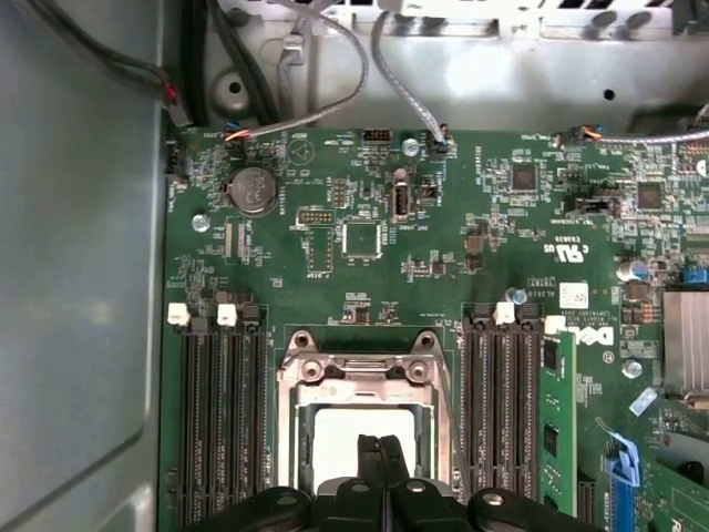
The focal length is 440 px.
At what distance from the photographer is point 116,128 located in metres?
0.16

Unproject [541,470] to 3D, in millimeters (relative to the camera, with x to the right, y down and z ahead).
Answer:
(80, 86, 187)

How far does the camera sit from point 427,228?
197 millimetres

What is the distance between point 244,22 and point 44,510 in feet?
0.71

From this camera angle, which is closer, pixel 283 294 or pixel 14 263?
pixel 14 263

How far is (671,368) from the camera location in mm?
189

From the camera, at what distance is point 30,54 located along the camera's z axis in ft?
0.38

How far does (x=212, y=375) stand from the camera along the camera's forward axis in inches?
7.51

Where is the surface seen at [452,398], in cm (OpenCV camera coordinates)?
(4.3, 5.6, 19.2)

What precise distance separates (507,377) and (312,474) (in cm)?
9.4

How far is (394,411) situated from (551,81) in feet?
0.57

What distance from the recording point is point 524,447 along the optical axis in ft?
0.62

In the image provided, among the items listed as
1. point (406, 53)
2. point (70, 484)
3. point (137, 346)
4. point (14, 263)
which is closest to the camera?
point (14, 263)

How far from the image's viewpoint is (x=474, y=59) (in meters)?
0.21

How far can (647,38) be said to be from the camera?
0.21 meters

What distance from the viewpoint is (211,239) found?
0.646 feet

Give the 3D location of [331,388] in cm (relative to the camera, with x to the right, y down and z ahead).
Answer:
(-1.0, 5.0, 18.7)

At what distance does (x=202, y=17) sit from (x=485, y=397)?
0.23m

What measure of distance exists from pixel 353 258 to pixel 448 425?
3.30 inches

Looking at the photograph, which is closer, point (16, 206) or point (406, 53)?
point (16, 206)

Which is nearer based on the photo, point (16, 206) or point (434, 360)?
point (16, 206)

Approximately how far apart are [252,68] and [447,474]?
20.9 centimetres

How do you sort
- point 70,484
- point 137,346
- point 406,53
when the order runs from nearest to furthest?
point 70,484 → point 137,346 → point 406,53
